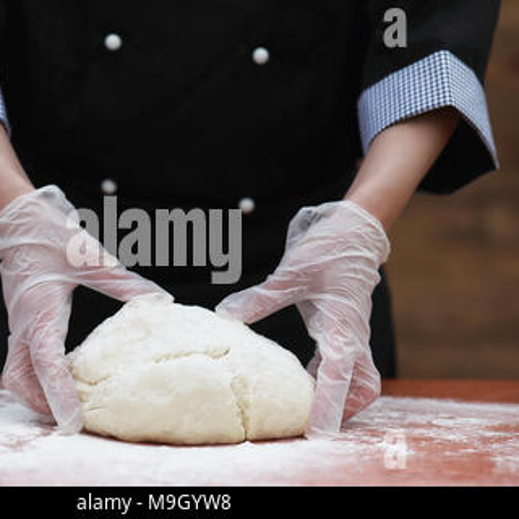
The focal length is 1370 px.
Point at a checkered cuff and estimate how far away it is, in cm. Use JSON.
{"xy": [425, 98], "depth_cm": 119.1}
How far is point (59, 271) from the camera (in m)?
1.14
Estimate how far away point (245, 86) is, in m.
1.30
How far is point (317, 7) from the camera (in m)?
1.29
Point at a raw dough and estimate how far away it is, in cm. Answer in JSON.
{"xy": [188, 378], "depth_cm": 106.9}
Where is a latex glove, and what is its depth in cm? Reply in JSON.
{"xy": [49, 292], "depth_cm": 113.3}
